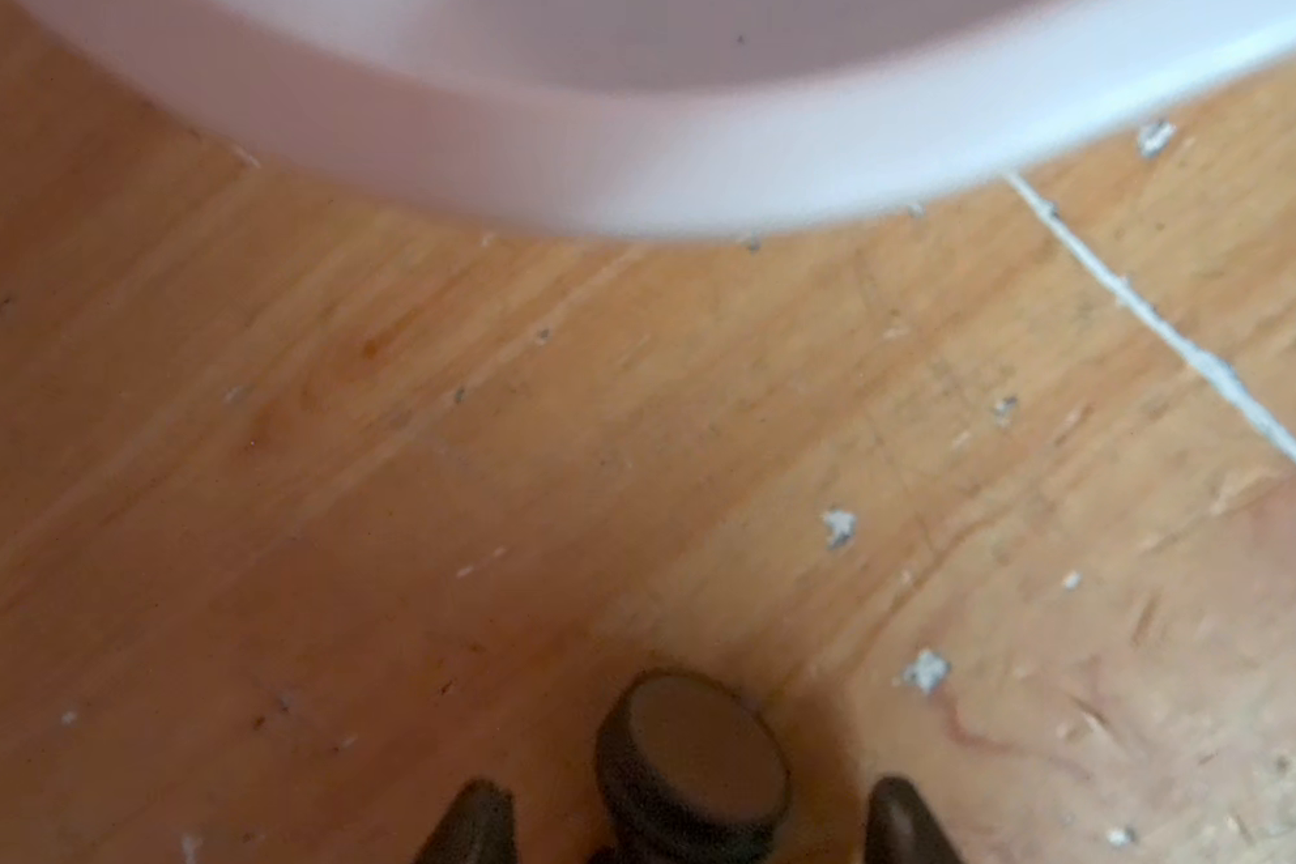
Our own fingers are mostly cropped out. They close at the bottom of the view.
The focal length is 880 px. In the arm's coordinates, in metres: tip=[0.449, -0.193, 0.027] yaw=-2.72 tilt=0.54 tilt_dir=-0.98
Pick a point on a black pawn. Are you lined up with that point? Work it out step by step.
Black pawn: at (677, 831)
Where the gripper would land: (682, 823)
Error right in the picture: about 0.001 m
Error up in the picture: about 0.004 m
Picture right, in the arm's axes = (cos(yaw), sin(yaw)) = (cos(-2.72), sin(-2.72)) = (-0.912, -0.409)
Picture up, in the arm's axes = (-sin(yaw), cos(yaw)) = (0.409, -0.912)
Move = error right * picture right + error up * picture up = 0.001 * (-0.912, -0.409) + 0.004 * (0.409, -0.912) = (0.001, -0.004) m
Target = tip + move = (0.449, -0.193) + (0.001, -0.004) = (0.450, -0.197) m
Length of the move = sqrt(0.001^2 + (-0.004)^2) = 0.004 m
Lined up (within 0.02 m)? 0.004 < 0.02, so yes
